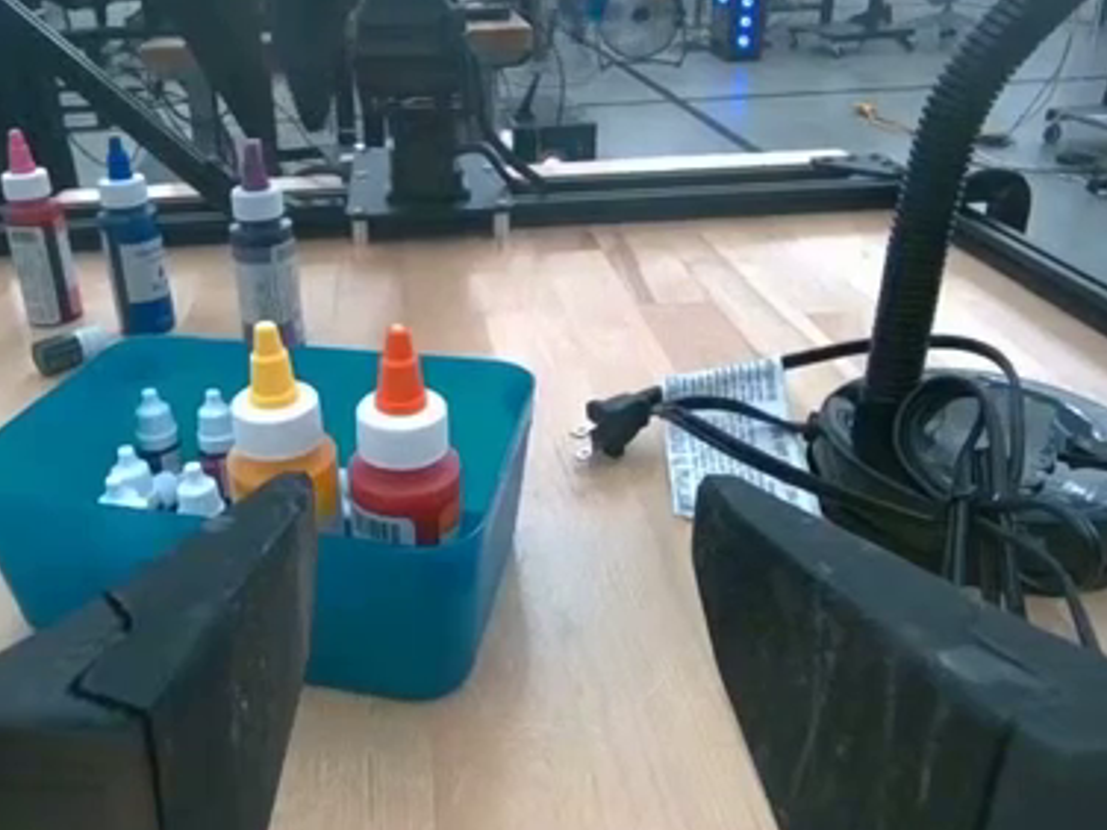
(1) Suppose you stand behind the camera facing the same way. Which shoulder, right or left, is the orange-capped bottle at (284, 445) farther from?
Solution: right
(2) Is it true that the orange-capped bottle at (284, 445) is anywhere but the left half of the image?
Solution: no
